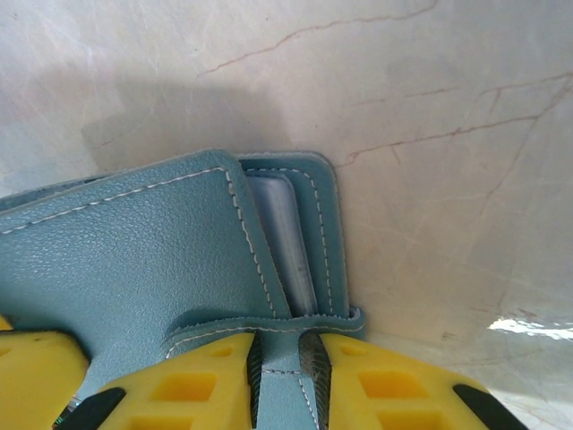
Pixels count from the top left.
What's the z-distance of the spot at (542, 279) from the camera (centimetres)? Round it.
6 cm

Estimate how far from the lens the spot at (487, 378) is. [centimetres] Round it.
8 cm

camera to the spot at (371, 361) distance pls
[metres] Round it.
0.07 m

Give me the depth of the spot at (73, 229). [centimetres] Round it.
8 cm

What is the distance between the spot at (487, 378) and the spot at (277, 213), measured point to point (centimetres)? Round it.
6 cm

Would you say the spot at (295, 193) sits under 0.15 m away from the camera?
yes

